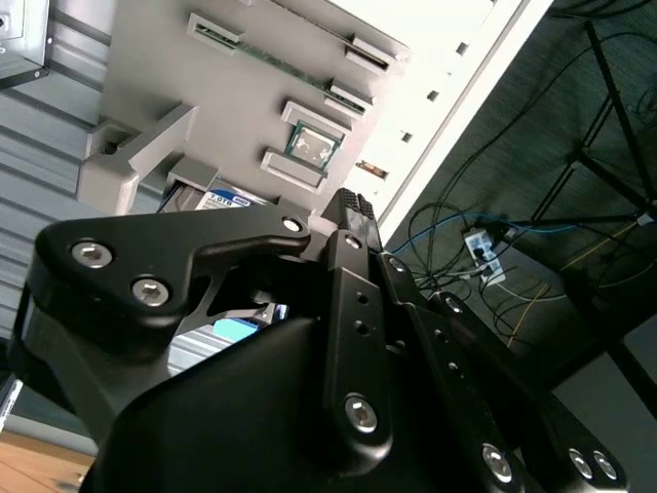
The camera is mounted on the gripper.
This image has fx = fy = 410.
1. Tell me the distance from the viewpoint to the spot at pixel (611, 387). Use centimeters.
146
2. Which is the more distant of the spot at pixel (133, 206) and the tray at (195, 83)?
spot at pixel (133, 206)
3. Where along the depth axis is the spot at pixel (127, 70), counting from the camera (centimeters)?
33
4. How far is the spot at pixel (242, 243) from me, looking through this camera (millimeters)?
98
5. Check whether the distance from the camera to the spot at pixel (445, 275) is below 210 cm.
yes
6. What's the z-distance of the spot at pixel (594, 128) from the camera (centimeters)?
111
